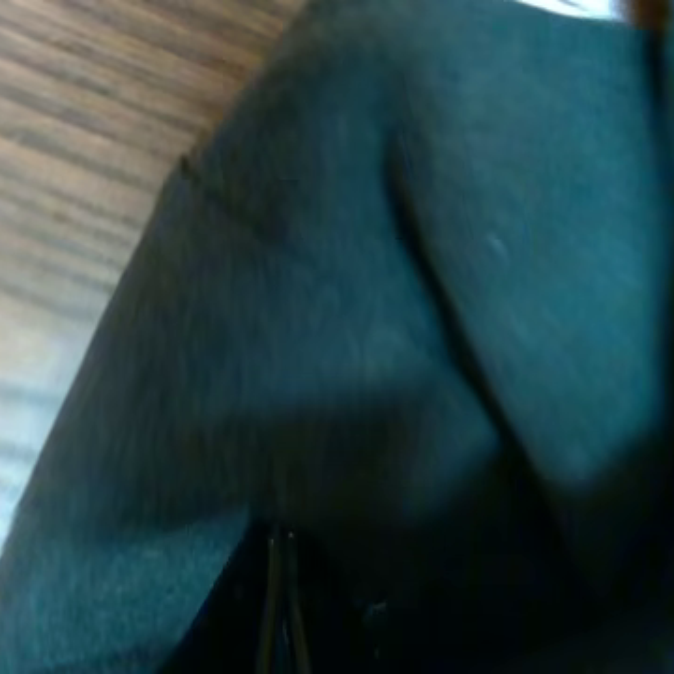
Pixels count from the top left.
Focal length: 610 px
Lining up with the cloth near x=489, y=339 — what's the left/right and up/down move for the gripper? I need it in centimeters.
right 3.2 cm, then up 3.2 cm
